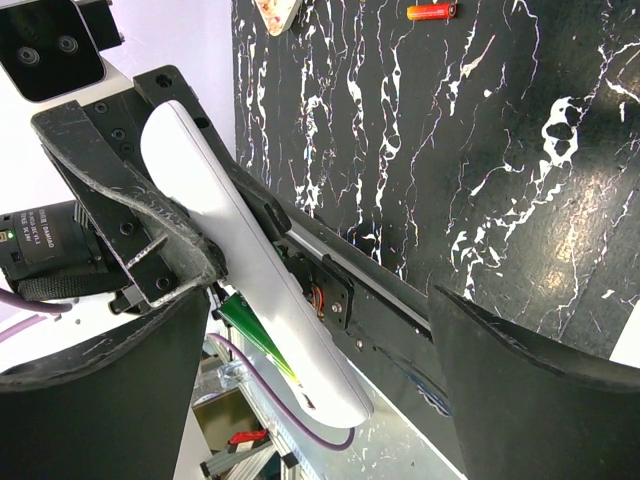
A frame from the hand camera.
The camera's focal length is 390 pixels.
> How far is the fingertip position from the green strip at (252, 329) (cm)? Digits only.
2.9
